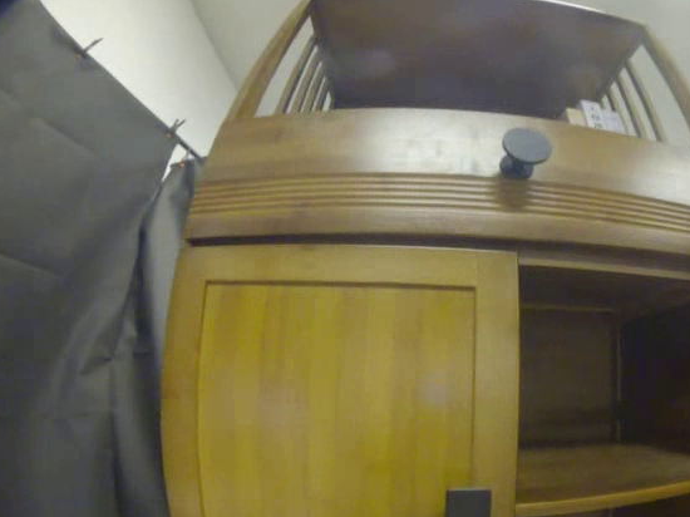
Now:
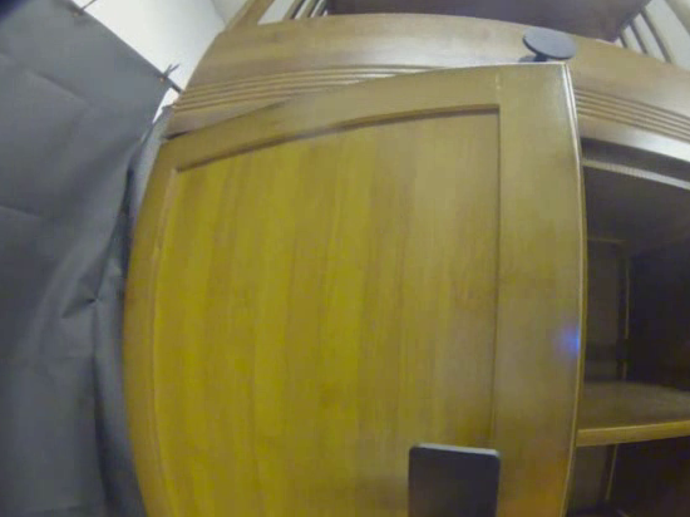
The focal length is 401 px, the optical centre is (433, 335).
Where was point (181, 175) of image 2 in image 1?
moved
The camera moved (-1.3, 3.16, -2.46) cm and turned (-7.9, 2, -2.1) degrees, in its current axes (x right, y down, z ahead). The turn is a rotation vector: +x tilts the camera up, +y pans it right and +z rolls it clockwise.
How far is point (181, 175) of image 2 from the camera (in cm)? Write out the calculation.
Match in image 1: it moved, so can't triangulate
Estimated depth ≈ 19.9 cm
